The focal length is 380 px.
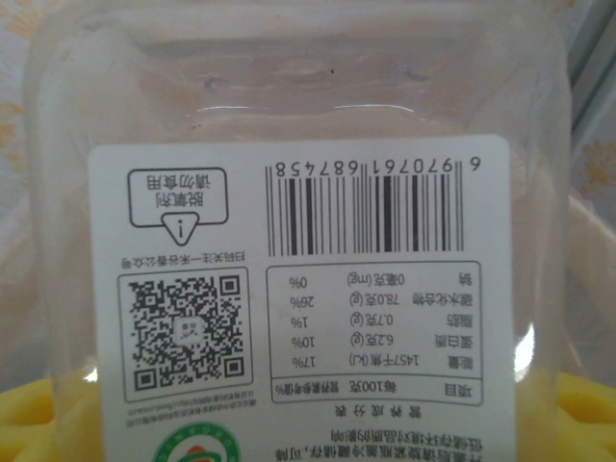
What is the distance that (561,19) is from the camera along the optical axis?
1.019ft

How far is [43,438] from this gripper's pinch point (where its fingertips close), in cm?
5.5

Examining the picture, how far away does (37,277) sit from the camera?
6.64 inches

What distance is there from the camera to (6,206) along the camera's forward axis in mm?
315

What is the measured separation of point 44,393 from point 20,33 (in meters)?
0.254

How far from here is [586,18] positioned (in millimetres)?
312

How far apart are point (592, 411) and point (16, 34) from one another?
1.042 feet

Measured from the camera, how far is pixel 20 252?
162 mm

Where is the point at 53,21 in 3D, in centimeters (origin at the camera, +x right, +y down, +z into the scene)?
(-15.6, -12.4, 22.5)

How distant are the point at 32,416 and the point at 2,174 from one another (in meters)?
0.313

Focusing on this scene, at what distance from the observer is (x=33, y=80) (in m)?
0.243

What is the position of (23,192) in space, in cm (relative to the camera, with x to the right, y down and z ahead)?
(-24.0, -2.9, 31.0)

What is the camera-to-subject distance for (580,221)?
0.153 metres

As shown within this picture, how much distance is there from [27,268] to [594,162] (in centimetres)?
46.7

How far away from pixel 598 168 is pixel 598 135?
33mm

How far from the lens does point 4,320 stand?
156 millimetres

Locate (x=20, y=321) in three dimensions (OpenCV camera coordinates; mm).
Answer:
(-127, 41, 163)

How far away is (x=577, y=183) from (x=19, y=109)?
1.669ft

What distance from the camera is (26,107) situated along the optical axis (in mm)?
260
